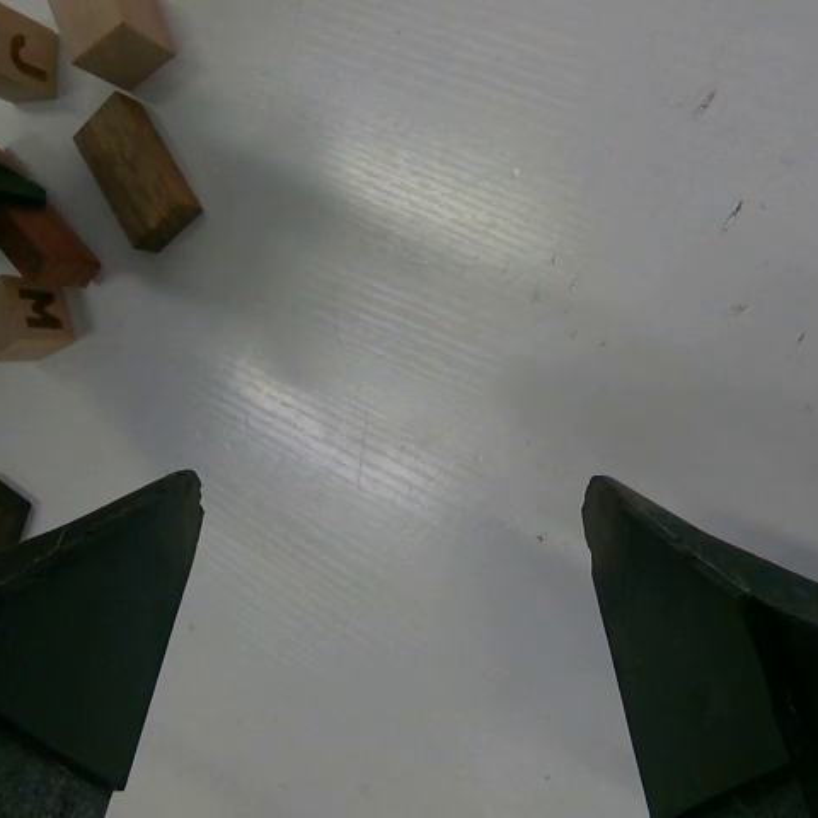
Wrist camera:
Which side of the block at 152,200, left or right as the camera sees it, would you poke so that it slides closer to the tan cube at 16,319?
Right
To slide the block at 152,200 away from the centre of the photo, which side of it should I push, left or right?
Right
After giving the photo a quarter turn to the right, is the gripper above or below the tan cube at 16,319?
Below
